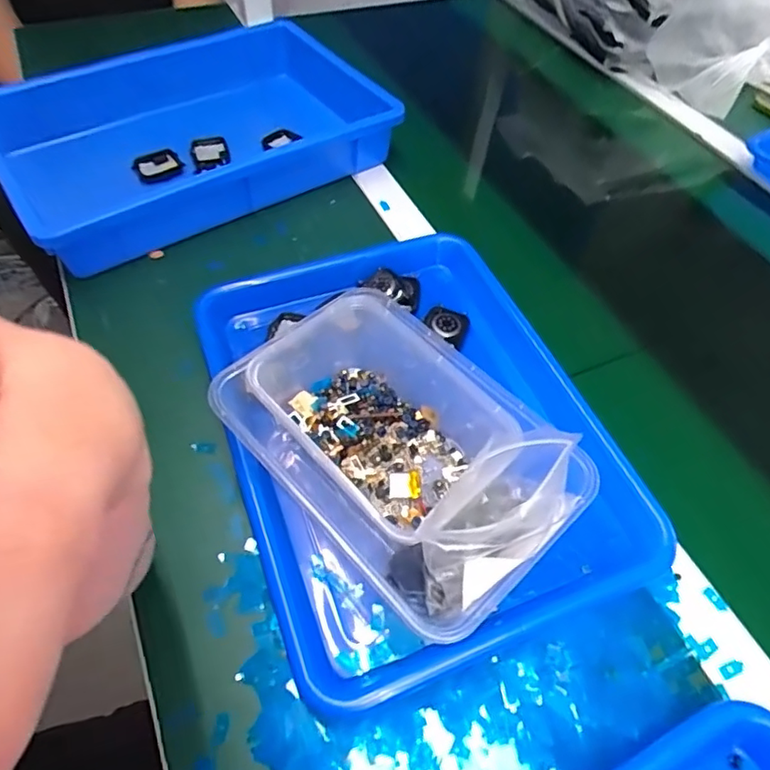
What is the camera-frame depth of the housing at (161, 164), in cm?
60.8
